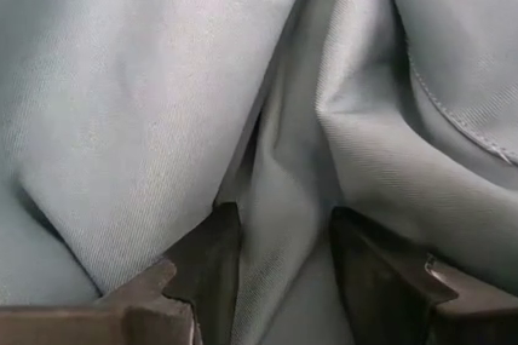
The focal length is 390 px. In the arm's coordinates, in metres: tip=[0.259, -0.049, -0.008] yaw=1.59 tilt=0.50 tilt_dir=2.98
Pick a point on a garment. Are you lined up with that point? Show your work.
Garment: at (114, 80)
Spot straight below the gripper: (284, 226)
Offset right in the picture ≈ -0.047 m
Offset up in the picture ≈ 0.039 m
Picture right, in the arm's axes = (cos(yaw), sin(yaw)) = (cos(1.59), sin(1.59)) = (-0.019, 1.000)
Picture up, in the arm's axes = (-sin(yaw), cos(yaw)) = (-1.000, -0.019)
Move = offset right * picture right + offset up * picture up = -0.047 * (-0.019, 1.000) + 0.039 * (-1.000, -0.019) = (-0.038, -0.048) m
Goal = tip + move = (0.259, -0.049) + (-0.038, -0.048) = (0.221, -0.097) m
Distance to move = sqrt((-0.038)^2 + (-0.048)^2) = 0.061 m
Lined up (within 0.02 m)? 0.061 >= 0.02, so no
